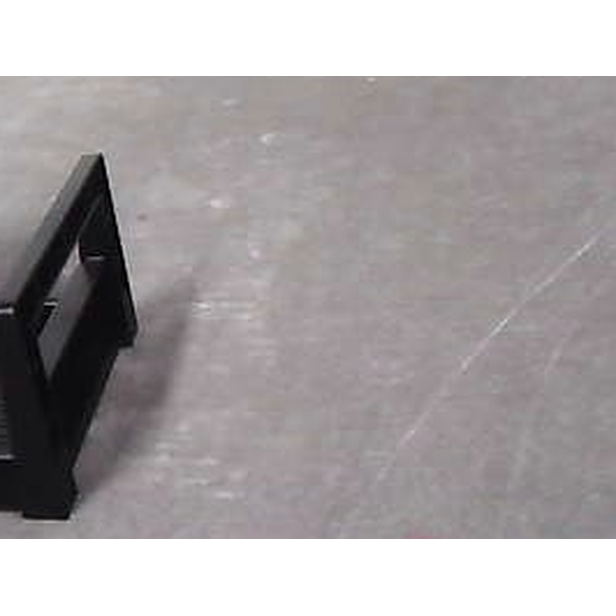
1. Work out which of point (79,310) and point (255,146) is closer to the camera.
point (79,310)
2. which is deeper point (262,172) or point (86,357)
point (262,172)
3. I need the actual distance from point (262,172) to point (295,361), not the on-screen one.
around 0.185 m
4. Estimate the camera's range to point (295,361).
around 0.397 m
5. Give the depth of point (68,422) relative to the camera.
around 0.345 m
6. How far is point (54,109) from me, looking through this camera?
around 0.679 m
